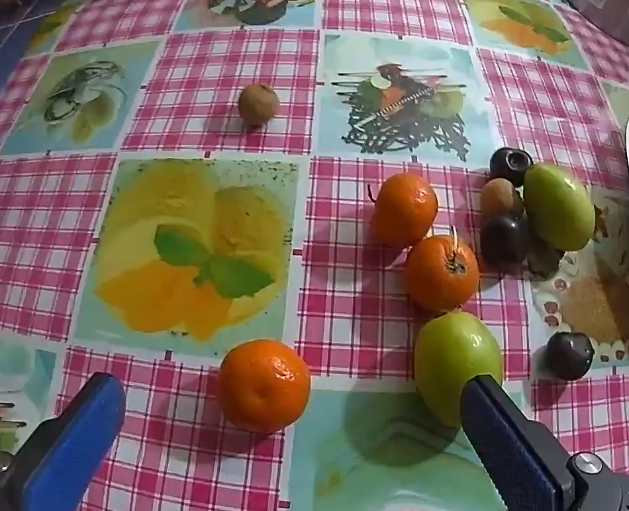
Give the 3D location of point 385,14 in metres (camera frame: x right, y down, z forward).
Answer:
(0.060, -0.196, 0.288)

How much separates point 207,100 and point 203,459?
0.217 meters

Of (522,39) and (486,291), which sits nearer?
(486,291)

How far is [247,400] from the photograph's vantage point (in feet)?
0.493

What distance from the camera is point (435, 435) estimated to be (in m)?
0.172

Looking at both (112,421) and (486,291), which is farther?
(486,291)

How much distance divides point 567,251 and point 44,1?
0.570 m

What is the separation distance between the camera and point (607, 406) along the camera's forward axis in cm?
17.3

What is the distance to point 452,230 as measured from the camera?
214 mm

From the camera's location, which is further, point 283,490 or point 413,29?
point 413,29

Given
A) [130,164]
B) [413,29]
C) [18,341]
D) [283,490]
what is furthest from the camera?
[413,29]

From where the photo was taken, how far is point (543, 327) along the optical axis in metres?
0.193

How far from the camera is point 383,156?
23.4 centimetres

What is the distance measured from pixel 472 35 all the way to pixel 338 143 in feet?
0.557

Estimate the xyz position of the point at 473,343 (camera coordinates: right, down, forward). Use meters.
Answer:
(0.065, 0.036, 0.155)

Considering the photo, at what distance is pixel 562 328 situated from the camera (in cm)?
19.2

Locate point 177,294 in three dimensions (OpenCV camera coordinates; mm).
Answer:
(-70, 20, 200)

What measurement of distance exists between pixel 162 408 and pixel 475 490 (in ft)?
0.507

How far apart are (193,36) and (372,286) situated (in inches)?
9.44

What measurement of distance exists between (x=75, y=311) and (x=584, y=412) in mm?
285

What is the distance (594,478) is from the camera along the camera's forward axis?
5.9cm

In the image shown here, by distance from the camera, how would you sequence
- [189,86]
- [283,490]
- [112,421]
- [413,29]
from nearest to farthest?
1. [112,421]
2. [283,490]
3. [189,86]
4. [413,29]

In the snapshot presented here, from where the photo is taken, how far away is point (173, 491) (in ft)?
0.513
